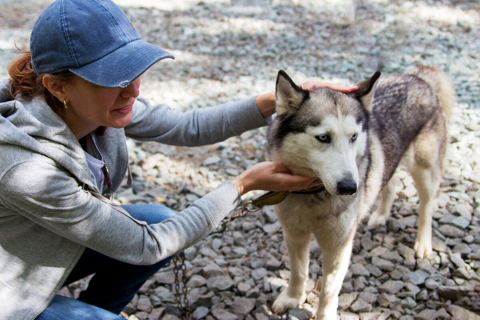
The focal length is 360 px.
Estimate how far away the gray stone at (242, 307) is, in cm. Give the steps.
Edges: (230, 306), (254, 306)
Real size: about 16.2 cm
Apparent size = 254 - 230 = 24 px
Depth = focal length * real size / apparent size = 360 * 16.2 / 24 = 243.0 cm
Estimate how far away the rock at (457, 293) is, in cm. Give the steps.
Edges: (437, 290), (472, 290)
Real size: about 22.8 cm
Apparent size = 472 - 437 = 35 px
Depth = focal length * real size / apparent size = 360 * 22.8 / 35 = 234.5 cm
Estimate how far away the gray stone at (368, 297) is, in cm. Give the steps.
Edges: (359, 294), (376, 300)
Real size: about 12.3 cm
Apparent size = sqrt((376 - 359)^2 + (300 - 294)^2) = 18 px
Depth = focal length * real size / apparent size = 360 * 12.3 / 18 = 246.0 cm
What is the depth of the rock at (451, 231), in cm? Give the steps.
Edges: (438, 228), (464, 234)
Real size: about 21.5 cm
Apparent size = sqrt((464 - 438)^2 + (234 - 228)^2) = 27 px
Depth = focal length * real size / apparent size = 360 * 21.5 / 27 = 286.7 cm
